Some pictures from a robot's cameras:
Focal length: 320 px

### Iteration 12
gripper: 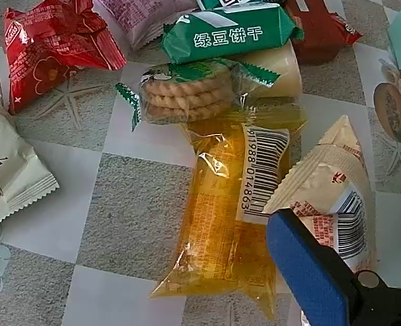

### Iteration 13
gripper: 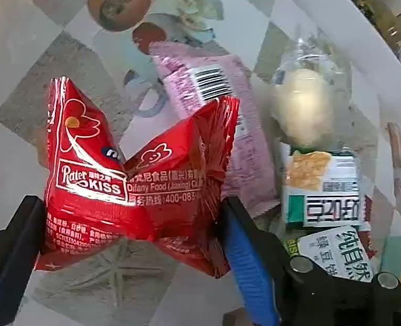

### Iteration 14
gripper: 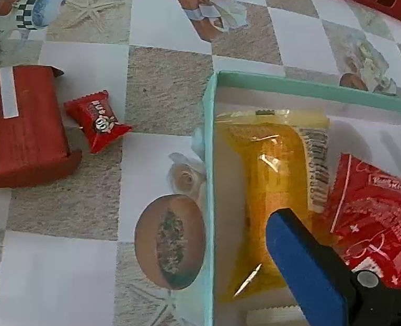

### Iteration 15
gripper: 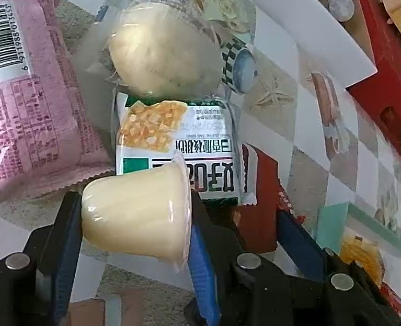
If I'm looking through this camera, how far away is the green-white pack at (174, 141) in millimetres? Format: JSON {"result_mm": 156}
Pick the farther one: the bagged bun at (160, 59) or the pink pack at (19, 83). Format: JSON {"result": "bagged bun"}
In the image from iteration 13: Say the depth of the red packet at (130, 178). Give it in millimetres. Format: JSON {"result_mm": 90}
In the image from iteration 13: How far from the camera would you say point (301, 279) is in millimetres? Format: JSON {"result_mm": 78}
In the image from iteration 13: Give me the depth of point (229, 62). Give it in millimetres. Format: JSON {"result_mm": 176}
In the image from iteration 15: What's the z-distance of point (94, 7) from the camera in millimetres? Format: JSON {"result_mm": 180}
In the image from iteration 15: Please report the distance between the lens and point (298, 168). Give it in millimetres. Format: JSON {"result_mm": 269}
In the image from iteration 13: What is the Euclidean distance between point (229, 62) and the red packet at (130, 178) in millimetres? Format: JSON {"result_mm": 111}
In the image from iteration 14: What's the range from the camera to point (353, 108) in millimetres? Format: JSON {"result_mm": 234}
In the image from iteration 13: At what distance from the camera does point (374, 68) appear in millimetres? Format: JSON {"result_mm": 368}
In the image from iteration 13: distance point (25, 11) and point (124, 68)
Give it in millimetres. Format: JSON {"result_mm": 67}
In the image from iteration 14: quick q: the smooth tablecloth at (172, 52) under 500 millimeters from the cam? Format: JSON {"result": true}
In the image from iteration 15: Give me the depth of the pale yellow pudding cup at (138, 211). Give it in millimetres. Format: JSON {"result_mm": 110}
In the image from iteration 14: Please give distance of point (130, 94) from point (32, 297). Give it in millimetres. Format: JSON {"result_mm": 136}
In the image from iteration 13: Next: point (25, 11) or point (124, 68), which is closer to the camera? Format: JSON {"result": "point (25, 11)"}
